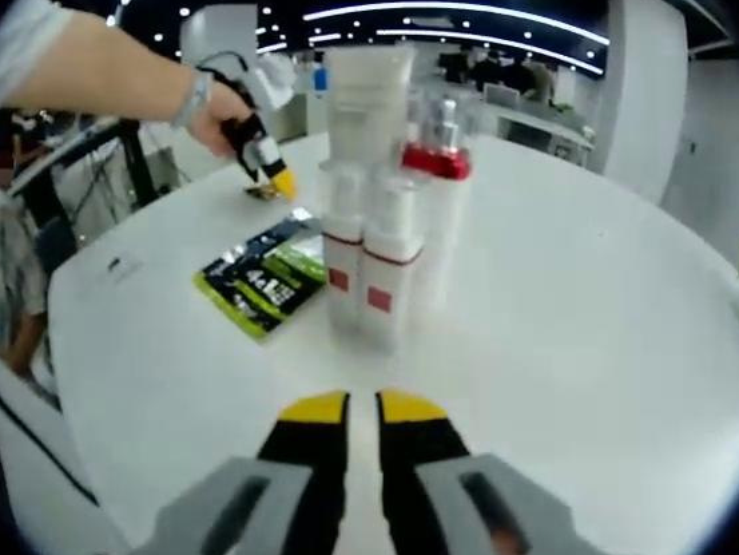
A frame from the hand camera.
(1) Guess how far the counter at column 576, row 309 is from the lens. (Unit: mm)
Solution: approximately 233mm
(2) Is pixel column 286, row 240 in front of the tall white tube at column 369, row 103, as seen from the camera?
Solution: no
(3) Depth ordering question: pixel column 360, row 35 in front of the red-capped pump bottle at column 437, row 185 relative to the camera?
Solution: no
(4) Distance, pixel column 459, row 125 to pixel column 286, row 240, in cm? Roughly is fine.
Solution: approximately 22cm
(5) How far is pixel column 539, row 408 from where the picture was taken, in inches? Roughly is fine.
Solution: approximately 6in
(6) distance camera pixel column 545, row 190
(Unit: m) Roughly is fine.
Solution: approximately 0.49m
